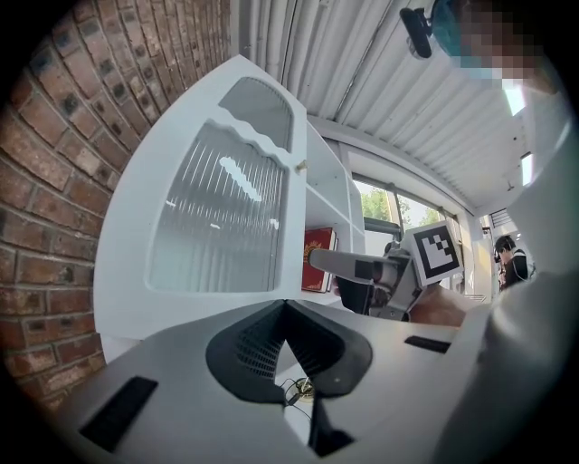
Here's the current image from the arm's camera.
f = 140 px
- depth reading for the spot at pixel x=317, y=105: 114.4 cm
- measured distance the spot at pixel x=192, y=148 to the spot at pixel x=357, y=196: 96.1 cm
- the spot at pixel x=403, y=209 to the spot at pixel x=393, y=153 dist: 86.2 cm
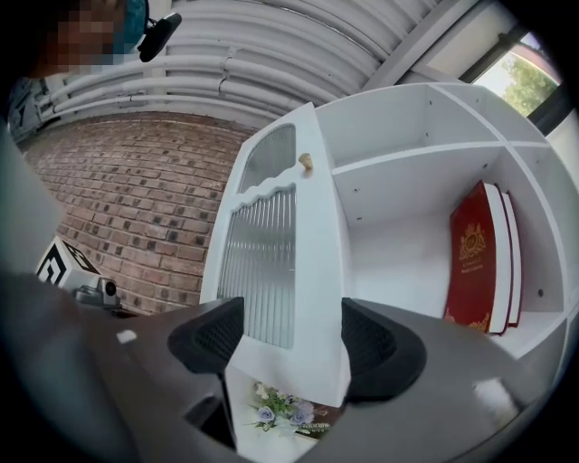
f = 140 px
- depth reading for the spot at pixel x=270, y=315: 16.8 cm
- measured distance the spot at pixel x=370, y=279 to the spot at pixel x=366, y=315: 33.5 cm
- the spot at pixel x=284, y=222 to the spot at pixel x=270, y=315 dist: 14.0 cm
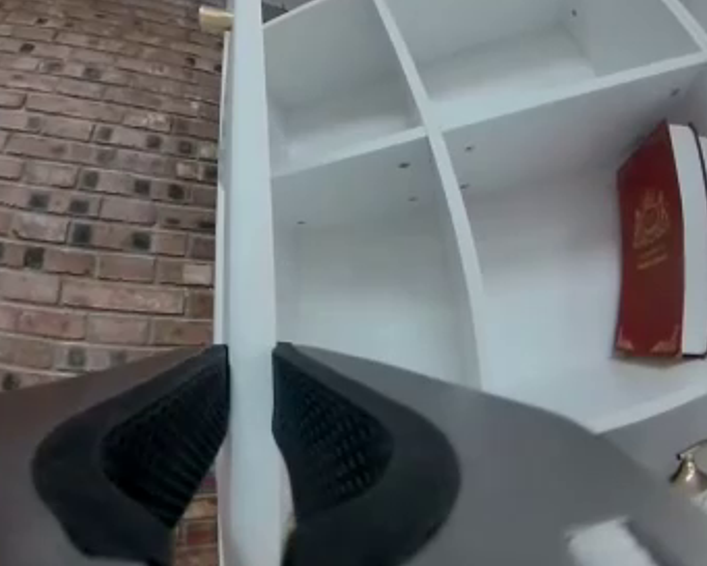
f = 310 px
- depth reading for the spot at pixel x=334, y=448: 8.8 cm
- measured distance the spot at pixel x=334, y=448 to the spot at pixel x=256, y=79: 13.7 cm
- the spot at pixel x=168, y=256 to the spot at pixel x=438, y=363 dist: 53.0 cm
